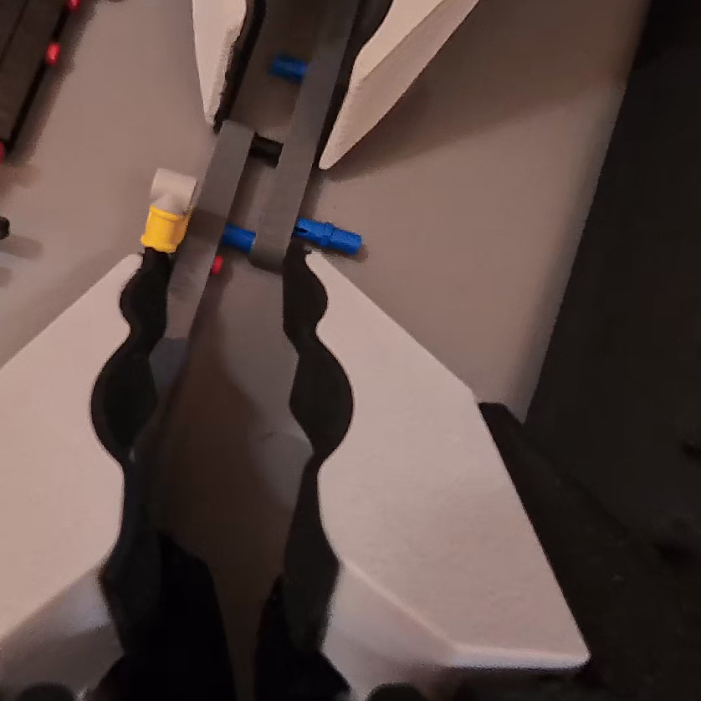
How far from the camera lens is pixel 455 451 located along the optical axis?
9.1 centimetres

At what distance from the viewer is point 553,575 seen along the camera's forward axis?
77 millimetres

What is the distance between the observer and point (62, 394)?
90 mm

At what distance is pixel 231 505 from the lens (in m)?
0.140

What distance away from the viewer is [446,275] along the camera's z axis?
168mm

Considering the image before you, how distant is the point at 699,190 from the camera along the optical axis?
0.170m

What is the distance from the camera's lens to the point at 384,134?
172 millimetres

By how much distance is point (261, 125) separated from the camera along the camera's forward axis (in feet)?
0.534
